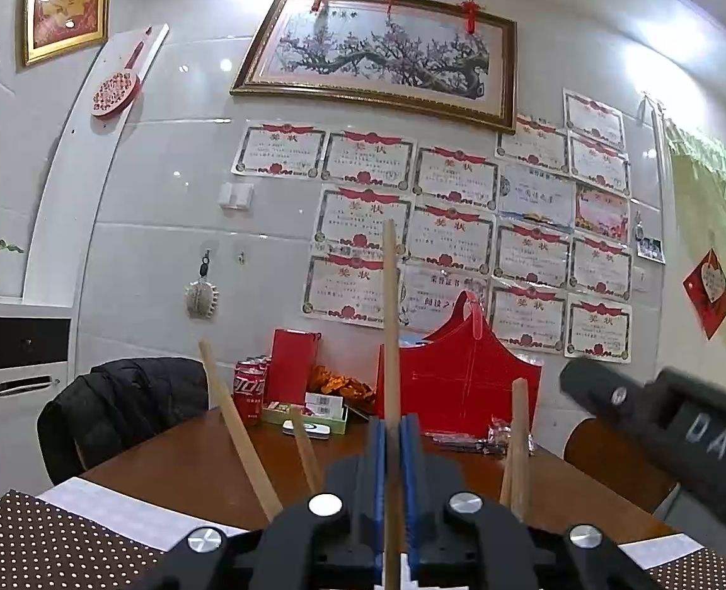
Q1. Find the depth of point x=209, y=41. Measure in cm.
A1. 119.9 cm

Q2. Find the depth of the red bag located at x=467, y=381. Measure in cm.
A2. 88.9 cm

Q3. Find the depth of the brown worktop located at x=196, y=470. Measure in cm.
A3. 46.6 cm

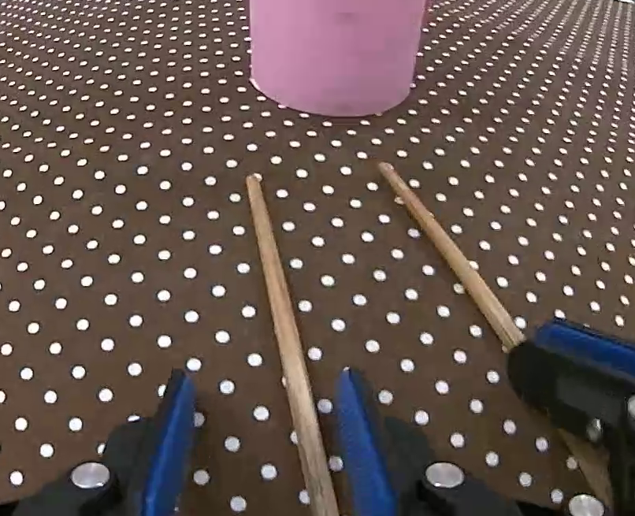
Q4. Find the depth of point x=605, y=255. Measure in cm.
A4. 16.9 cm

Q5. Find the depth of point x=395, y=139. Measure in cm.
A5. 19.9 cm

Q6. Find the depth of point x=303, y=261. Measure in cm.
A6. 15.5 cm

